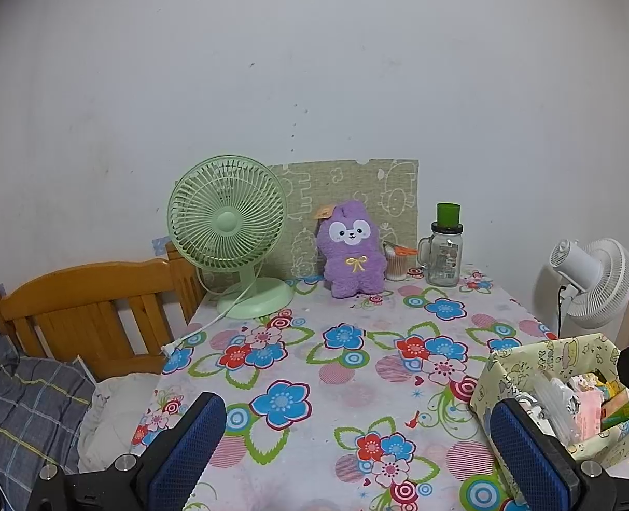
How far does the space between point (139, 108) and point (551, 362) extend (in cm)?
97.2

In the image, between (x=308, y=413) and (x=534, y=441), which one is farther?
(x=308, y=413)

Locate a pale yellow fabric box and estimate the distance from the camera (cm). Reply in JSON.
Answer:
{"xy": [607, 357], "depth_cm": 27.0}

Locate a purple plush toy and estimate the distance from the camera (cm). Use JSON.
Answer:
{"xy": [354, 252], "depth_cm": 68.6}

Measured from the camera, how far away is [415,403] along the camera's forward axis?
372 millimetres

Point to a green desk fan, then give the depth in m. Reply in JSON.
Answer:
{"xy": [228, 233], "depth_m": 0.544}

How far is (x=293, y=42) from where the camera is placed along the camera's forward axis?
64.3 centimetres

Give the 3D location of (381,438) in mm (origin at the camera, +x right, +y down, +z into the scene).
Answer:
(76, 214, 325)

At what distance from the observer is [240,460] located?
314 mm

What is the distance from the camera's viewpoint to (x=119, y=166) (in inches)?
27.64

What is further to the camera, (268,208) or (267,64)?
(267,64)

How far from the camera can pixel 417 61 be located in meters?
0.664

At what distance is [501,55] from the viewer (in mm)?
645

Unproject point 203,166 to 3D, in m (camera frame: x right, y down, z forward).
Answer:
(-0.192, -0.155, 0.511)

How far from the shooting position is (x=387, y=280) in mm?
755

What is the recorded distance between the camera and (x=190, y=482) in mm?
75

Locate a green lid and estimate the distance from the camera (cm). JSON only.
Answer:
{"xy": [448, 216], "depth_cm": 65.6}

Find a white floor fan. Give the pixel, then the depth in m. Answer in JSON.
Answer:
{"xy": [594, 282], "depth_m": 0.649}

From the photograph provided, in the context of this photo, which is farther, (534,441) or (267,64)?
(267,64)

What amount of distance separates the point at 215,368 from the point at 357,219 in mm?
445

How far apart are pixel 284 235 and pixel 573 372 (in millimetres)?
680

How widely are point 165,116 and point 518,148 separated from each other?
0.931 m
